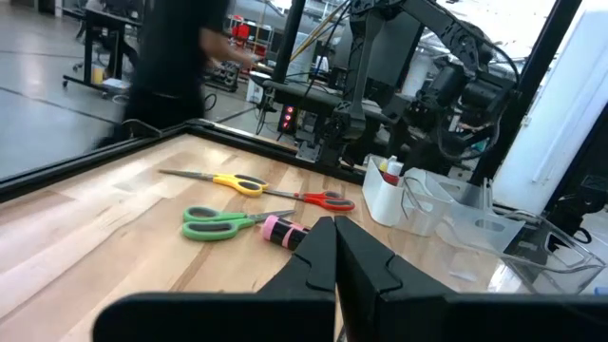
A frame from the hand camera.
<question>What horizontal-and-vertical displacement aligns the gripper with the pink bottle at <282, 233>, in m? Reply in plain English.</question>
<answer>0.043 m to the left and 0.154 m down to line up with the pink bottle at <282, 233>.</answer>
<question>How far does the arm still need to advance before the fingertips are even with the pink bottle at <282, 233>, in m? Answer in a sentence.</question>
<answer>That'd be 0.257 m.</answer>
